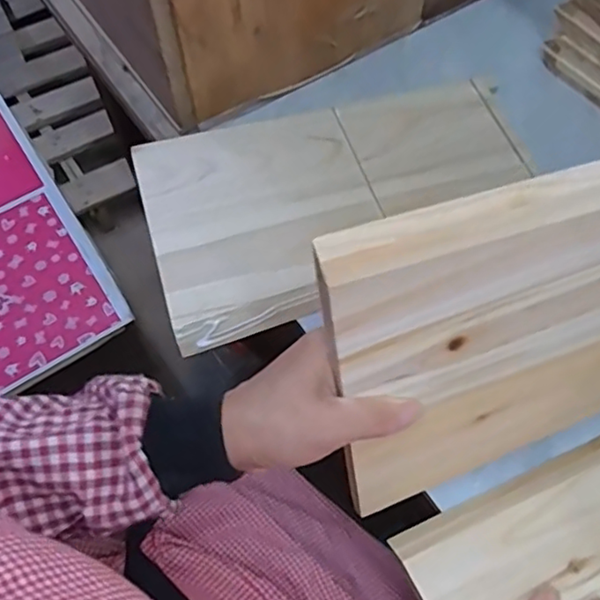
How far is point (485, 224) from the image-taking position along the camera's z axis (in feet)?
1.008

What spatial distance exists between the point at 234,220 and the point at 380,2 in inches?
11.29

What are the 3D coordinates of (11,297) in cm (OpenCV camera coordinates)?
(-40.3, -0.4, 85.2)

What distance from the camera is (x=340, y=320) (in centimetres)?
30.4

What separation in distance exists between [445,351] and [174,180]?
0.325m

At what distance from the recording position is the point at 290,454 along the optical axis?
1.096ft

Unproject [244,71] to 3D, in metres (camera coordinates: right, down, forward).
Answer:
(-0.055, -0.225, 0.601)

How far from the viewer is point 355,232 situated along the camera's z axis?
0.295 meters

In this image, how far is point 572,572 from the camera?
0.401 metres

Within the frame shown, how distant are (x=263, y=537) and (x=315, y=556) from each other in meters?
0.048

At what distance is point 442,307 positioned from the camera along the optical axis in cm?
32.3

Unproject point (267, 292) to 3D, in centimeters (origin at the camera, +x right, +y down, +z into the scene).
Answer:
(-2.7, -0.7, 51.0)

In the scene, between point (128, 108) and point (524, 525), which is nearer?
point (524, 525)

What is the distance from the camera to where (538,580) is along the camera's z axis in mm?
398

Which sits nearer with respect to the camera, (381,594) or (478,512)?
(478,512)

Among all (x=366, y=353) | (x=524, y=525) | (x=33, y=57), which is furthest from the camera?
(x=33, y=57)

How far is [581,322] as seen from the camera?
1.224ft

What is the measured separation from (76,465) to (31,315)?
1.892ft

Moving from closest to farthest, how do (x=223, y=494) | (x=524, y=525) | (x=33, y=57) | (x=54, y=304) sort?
(x=524, y=525) < (x=223, y=494) < (x=54, y=304) < (x=33, y=57)

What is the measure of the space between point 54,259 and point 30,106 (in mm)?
793

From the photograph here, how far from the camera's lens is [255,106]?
2.094 ft

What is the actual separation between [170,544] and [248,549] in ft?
0.219
